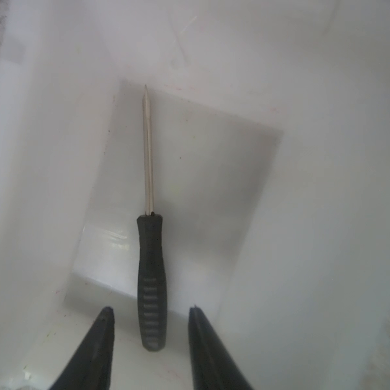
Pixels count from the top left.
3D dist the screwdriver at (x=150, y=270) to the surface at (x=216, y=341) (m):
0.07
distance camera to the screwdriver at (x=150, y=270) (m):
0.13
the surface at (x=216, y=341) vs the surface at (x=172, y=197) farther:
surface at (x=172, y=197)
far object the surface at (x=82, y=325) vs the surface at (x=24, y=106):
surface at (x=82, y=325)
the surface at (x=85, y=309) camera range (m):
0.14
